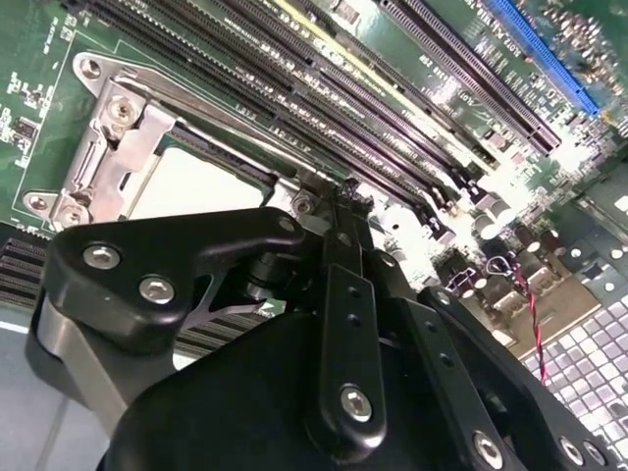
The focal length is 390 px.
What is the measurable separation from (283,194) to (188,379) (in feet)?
0.297

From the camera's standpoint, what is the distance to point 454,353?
3.43 inches

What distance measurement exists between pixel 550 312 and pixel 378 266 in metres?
0.115

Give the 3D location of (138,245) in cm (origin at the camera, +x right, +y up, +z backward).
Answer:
(-3.6, -0.3, -8.1)

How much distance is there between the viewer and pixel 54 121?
123mm

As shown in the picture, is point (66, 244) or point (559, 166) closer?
point (66, 244)

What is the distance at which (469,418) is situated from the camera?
70 mm

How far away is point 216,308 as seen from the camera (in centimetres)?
10.4

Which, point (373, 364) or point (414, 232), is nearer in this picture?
point (373, 364)

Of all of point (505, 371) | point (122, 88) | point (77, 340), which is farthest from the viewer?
point (122, 88)

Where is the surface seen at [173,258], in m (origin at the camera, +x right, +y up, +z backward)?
(-0.029, -0.005, -0.082)

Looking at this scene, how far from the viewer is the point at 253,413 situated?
0.206 feet

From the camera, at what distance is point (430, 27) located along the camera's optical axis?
0.113 meters

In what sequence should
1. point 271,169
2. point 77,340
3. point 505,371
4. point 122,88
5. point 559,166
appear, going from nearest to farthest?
point 77,340 < point 505,371 < point 122,88 < point 271,169 < point 559,166

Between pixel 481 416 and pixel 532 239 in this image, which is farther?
pixel 532 239

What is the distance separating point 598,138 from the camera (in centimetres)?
15.7

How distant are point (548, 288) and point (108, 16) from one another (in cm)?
20.8

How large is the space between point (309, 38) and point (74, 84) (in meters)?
0.073

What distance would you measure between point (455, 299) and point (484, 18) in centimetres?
9.0

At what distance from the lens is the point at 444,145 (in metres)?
0.145

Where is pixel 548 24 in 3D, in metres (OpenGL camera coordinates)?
(0.063, 0.056, -0.103)

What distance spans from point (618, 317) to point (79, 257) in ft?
0.647

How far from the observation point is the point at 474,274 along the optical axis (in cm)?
18.5
